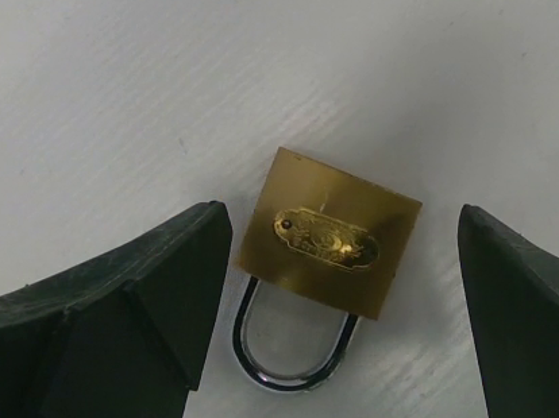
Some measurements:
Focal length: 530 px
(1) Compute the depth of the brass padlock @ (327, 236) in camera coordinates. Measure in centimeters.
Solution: Close to 16 centimeters.
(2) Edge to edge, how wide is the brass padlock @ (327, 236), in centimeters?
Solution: About 5 centimeters.
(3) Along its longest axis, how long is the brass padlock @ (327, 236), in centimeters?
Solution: About 7 centimeters.
